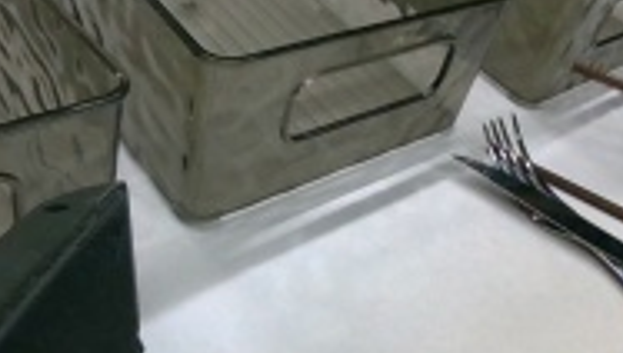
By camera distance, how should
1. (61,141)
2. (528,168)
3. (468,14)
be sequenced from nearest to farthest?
1. (61,141)
2. (468,14)
3. (528,168)

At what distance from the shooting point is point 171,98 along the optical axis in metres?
0.24

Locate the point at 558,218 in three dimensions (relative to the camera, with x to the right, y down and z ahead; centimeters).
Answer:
(10.7, 1.8, 30.7)

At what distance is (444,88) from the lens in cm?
31.2

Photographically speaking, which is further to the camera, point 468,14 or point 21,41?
point 468,14

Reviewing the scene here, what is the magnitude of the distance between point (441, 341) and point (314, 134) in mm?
89

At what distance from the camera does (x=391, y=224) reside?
292 mm

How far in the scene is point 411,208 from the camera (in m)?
0.30

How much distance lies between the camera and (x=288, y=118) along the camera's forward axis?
0.841 feet

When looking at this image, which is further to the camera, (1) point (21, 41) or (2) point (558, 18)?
(2) point (558, 18)

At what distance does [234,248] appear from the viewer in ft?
0.88

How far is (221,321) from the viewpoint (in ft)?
0.80

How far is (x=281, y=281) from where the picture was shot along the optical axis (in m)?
0.26

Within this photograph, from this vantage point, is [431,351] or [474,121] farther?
[474,121]

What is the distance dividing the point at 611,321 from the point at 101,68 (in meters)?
0.21

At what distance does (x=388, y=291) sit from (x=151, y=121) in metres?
0.11

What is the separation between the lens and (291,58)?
233 mm

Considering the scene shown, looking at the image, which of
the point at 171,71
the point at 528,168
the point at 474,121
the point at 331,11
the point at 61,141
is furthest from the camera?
the point at 331,11

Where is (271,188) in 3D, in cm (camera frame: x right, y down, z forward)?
(-1.5, 0.4, 28.2)

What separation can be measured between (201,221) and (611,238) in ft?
0.56

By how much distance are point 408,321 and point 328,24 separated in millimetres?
186

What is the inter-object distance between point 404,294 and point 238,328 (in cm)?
6.4

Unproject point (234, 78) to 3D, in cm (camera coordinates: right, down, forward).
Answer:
(-2.3, -3.1, 22.6)
